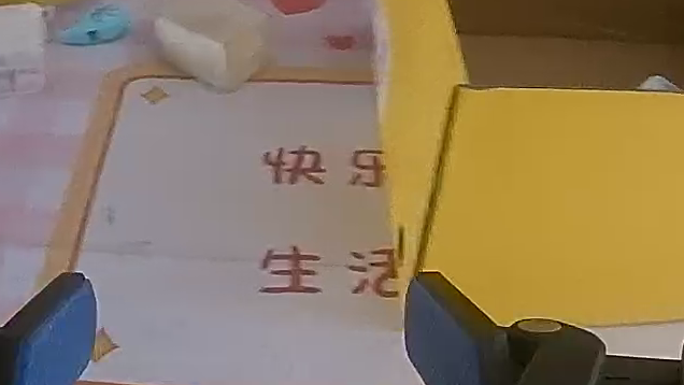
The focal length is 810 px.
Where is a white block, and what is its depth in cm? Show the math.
Location: (213, 40)
Edge pixels: (155, 9), (263, 63)
Size in pixels = √((263 - 155)² + (63 - 9)²) = 121 px
True size ≈ 6.6 cm
Depth = focal length · true size / size in pixels = 810 · 6.6 / 121 = 44.2 cm
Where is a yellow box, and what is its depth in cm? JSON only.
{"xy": [682, 177], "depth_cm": 24.5}
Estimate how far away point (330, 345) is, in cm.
30.0
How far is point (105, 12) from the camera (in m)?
0.470
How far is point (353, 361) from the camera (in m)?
0.294
